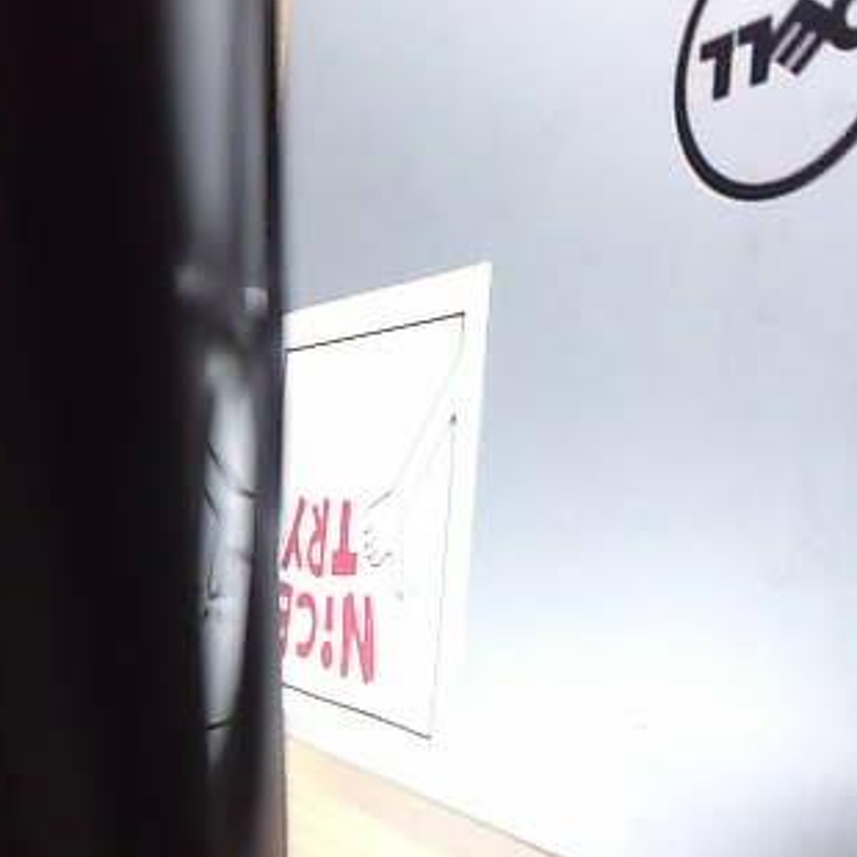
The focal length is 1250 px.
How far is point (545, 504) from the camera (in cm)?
19.9
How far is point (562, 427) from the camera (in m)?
0.196
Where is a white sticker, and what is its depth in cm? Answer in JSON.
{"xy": [385, 510], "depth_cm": 24.4}
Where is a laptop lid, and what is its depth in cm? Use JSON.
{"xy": [758, 537], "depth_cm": 15.9}
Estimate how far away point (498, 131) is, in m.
0.218
